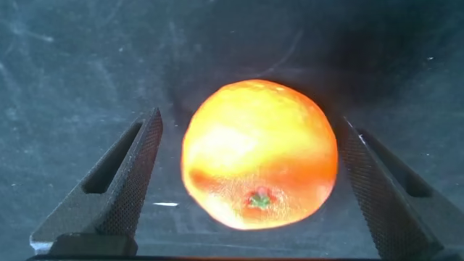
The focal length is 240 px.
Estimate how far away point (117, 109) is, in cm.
13.3
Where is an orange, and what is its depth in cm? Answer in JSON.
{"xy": [259, 158], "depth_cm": 8.7}
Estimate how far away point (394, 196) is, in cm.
7.8
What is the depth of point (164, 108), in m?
0.132
